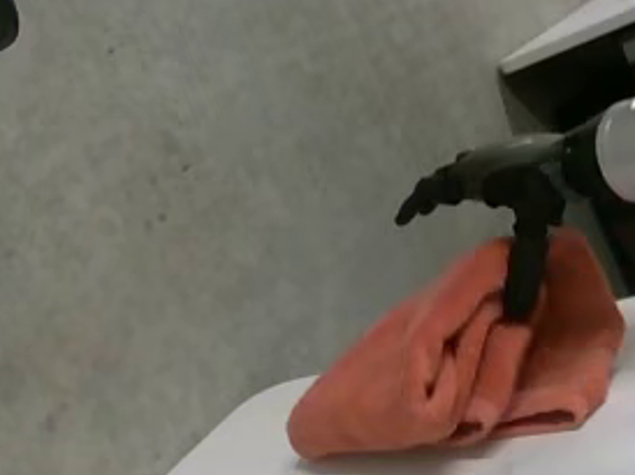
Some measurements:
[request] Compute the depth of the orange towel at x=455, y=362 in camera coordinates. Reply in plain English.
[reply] Close to 0.576 metres.
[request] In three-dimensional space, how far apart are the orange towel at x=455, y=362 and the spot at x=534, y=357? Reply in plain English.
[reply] They're about 0.075 metres apart.
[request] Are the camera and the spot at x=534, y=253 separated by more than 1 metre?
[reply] No.
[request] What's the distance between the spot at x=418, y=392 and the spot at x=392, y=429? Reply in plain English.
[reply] It's about 0.037 metres.
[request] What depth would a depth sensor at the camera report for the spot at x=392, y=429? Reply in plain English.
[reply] It's roughly 0.593 metres from the lens.
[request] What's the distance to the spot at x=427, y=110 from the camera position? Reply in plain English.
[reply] 1.472 metres, roughly.
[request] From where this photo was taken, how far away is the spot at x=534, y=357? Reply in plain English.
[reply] It's roughly 0.620 metres from the lens.
